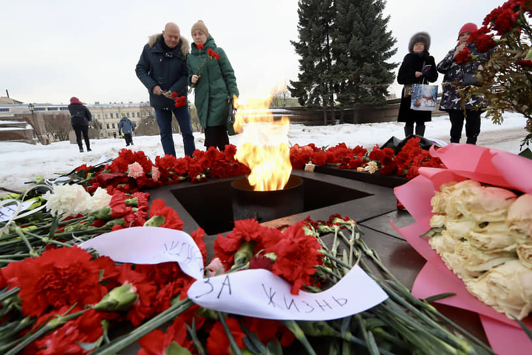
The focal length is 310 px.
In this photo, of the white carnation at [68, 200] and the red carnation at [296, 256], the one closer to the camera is the red carnation.
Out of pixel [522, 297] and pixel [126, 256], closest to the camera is pixel [522, 297].
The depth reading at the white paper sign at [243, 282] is 11.8 in.
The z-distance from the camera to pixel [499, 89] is 14.2 in.
